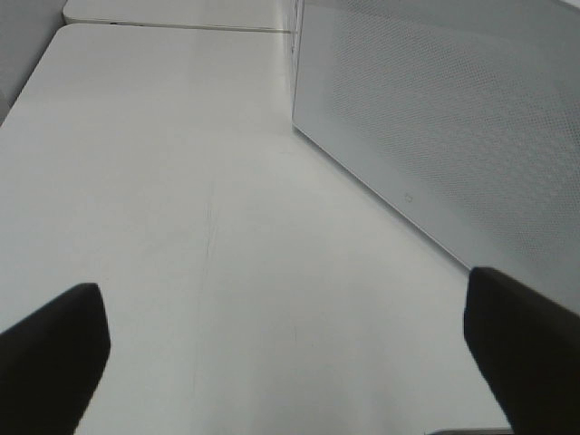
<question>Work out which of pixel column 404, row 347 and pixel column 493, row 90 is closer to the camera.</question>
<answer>Pixel column 493, row 90.</answer>
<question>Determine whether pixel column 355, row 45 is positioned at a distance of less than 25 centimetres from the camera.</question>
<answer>No.</answer>
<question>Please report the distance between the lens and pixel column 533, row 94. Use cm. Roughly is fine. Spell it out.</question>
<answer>Twenty-nine centimetres.</answer>
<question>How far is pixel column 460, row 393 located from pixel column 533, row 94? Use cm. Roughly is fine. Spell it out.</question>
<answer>Twenty-three centimetres.</answer>
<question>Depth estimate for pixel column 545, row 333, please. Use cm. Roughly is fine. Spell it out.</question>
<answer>Nine centimetres.</answer>
